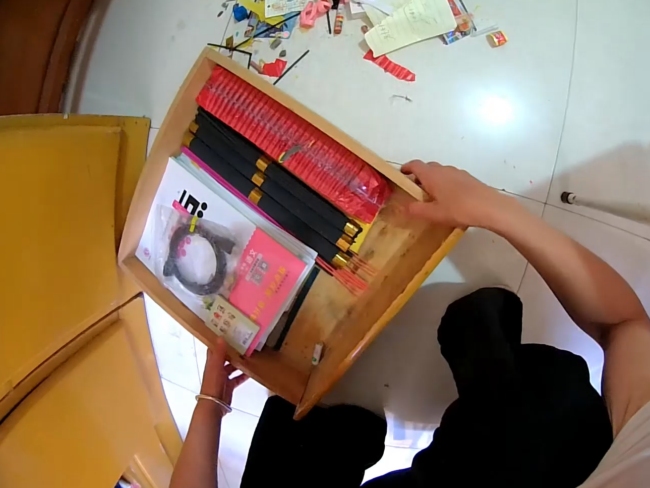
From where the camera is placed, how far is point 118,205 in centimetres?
49.8

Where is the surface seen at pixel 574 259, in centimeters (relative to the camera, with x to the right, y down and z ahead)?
(23.6, 1.6, 22.7)

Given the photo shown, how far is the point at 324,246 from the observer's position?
46.0 centimetres

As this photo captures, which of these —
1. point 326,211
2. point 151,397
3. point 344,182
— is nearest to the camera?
point 344,182

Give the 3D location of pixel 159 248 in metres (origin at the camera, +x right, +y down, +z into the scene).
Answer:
(-0.299, 0.008, 0.497)

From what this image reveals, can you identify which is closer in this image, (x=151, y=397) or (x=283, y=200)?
(x=283, y=200)

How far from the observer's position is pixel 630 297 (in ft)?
0.646

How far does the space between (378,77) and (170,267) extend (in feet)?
1.508

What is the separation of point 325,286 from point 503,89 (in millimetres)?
430

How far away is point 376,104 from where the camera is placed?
16.61 inches

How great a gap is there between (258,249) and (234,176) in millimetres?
118

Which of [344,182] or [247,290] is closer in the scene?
[344,182]

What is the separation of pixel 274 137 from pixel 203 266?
0.776ft

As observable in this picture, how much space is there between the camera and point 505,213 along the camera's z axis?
270 millimetres

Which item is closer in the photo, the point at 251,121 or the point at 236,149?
the point at 251,121

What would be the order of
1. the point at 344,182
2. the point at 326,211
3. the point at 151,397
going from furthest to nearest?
the point at 151,397 → the point at 326,211 → the point at 344,182

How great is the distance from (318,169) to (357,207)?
7.3cm

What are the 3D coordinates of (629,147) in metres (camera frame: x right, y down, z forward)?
(0.538, -0.183, 0.334)

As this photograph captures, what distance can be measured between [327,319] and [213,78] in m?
0.437

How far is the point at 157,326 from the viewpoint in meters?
0.640

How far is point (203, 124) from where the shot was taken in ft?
1.494

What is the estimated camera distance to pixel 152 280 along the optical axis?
1.688 feet

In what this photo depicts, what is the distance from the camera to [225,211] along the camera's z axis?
0.470m
